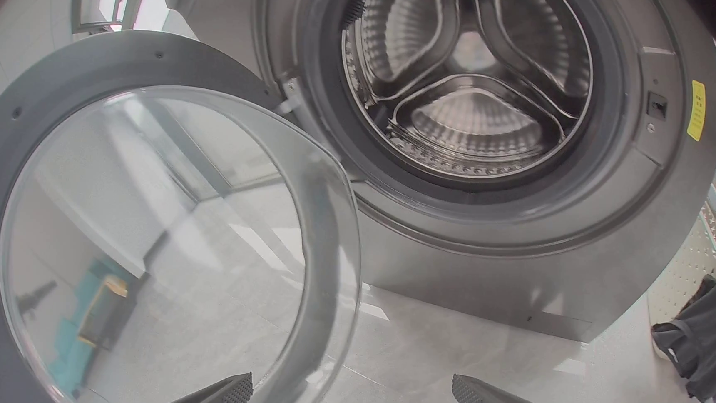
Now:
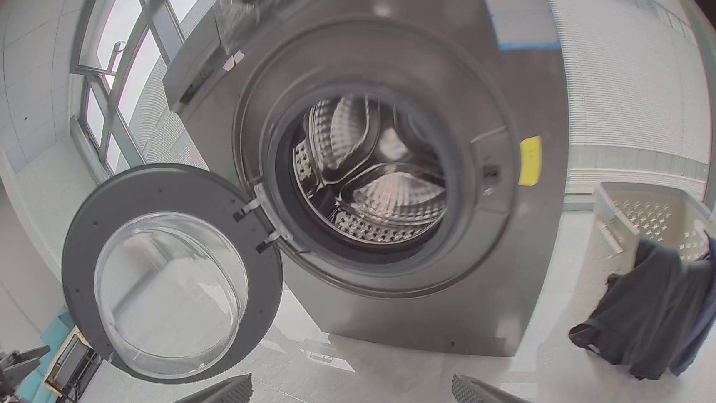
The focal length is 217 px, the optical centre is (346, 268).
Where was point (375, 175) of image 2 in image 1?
[446, 91]
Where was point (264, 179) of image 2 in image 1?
[300, 71]
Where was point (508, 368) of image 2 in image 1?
[578, 354]
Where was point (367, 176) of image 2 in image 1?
[435, 92]
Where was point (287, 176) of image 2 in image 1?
[335, 67]
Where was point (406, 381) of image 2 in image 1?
[463, 353]
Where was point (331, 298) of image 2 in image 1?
[385, 246]
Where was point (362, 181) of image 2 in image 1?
[427, 98]
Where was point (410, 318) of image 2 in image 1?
[488, 282]
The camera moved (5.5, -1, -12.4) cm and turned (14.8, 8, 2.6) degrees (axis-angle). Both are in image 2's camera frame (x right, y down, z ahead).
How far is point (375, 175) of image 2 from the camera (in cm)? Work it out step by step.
Match in image 1: (446, 91)
Lens distortion: too large to triangulate
Depth by eye ≈ 57.8 cm
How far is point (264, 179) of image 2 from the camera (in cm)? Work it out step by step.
Match in image 1: (300, 71)
Lens distortion: too large to triangulate
Depth by eye ≈ 36.8 cm
